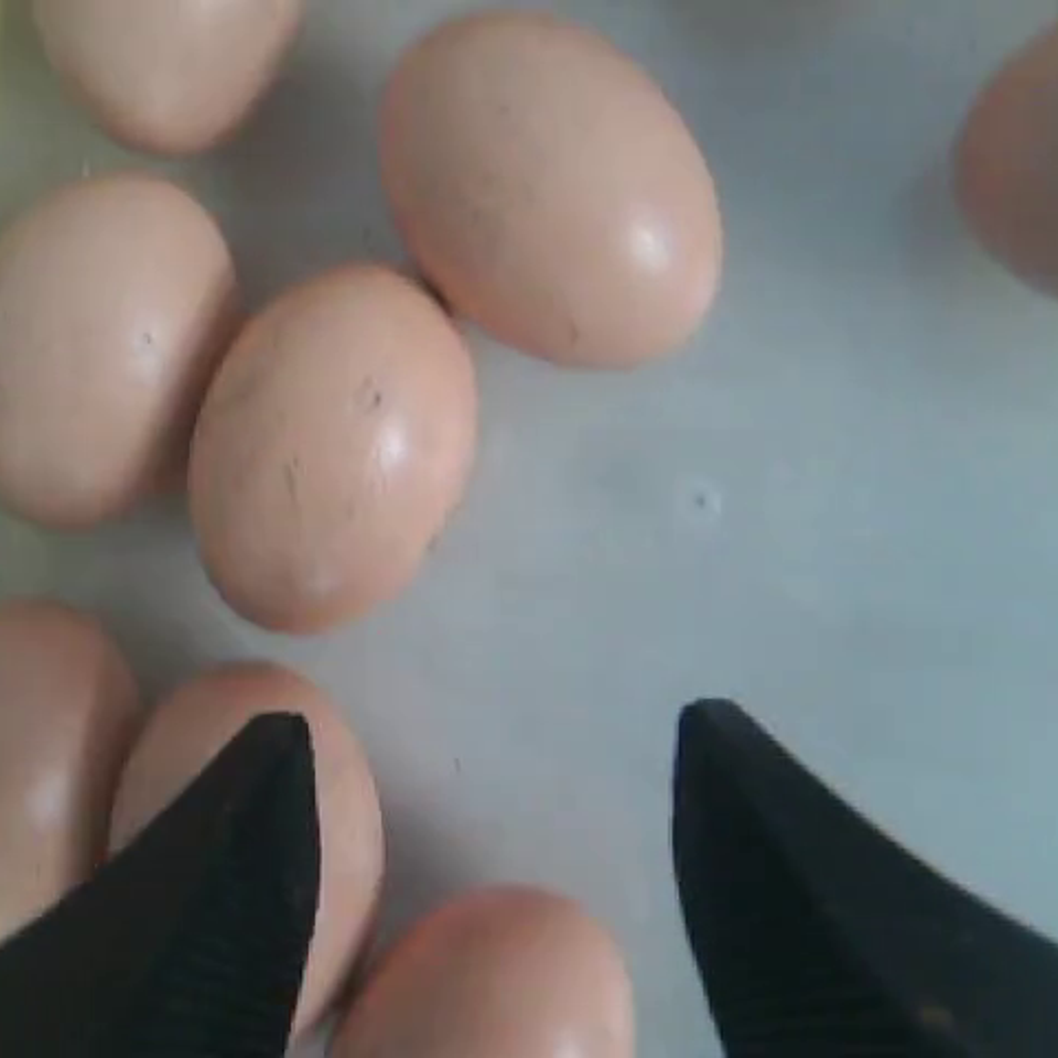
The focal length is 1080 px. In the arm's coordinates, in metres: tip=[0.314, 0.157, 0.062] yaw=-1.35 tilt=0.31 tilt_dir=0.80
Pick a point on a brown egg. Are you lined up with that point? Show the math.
Brown egg: pixel (5, 743)
Where the gripper would land: (554, 630)
Gap right in the image ≈ -0.082 m
Gap up in the image ≈ -0.013 m
Image right, in the arm's axes = (cos(yaw), sin(yaw)) = (cos(-1.35), sin(-1.35)) = (0.219, -0.976)
Image up, in the arm's axes = (-sin(yaw), cos(yaw)) = (0.976, 0.219)
Move = gap right · image right + gap up · image up = -0.082 · (0.219, -0.976) + (-0.013) · (0.976, 0.219) = (-0.031, 0.077) m
New position = tip + move = (0.314, 0.157) + (-0.031, 0.077) = (0.283, 0.234) m
Distance to move = √((-0.031)² + 0.077²) = 0.083 m
Lined up (within 0.02 m)? 0.083 ≥ 0.02, so no
